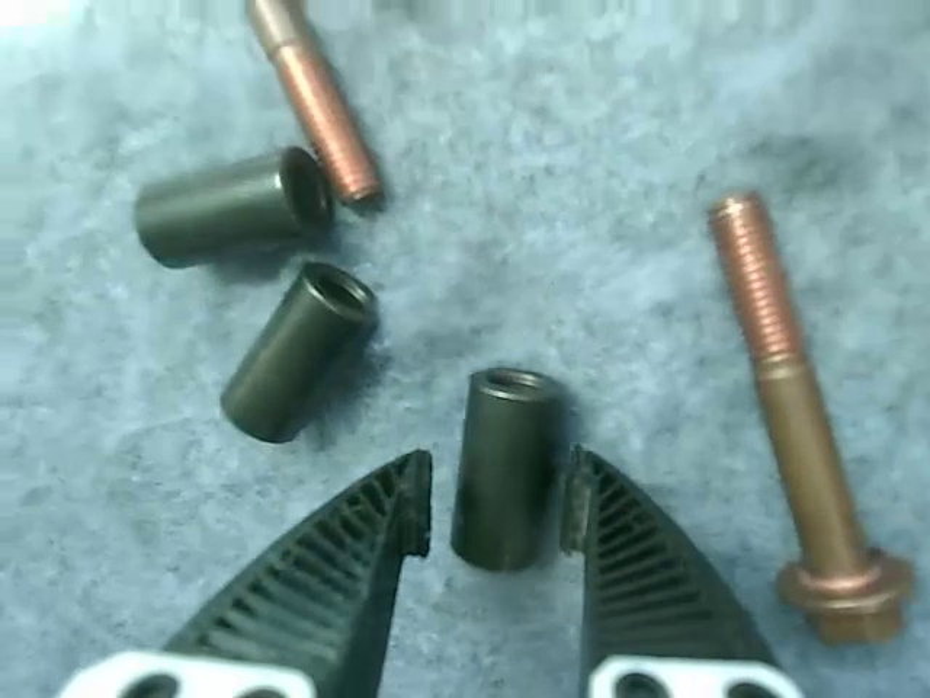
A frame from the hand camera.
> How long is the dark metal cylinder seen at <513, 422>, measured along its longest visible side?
37mm
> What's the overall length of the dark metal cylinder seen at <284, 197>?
37mm
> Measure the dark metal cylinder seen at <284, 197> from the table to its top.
15mm
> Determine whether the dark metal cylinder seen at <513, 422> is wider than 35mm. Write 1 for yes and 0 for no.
0
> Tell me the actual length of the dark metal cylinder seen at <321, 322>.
37mm
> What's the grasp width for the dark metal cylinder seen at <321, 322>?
16mm
